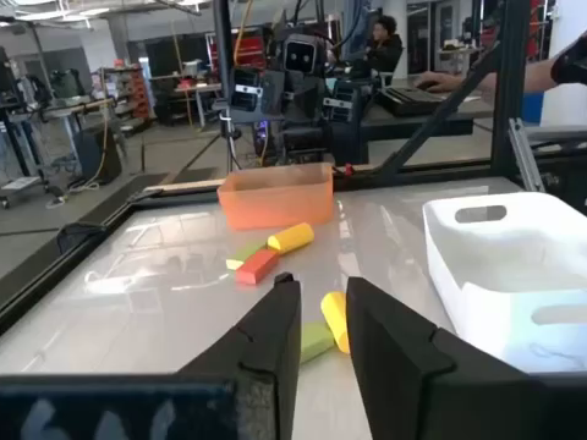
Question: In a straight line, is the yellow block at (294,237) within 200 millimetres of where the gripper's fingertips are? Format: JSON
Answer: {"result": false}

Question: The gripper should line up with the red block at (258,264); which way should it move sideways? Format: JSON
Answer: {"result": "left"}

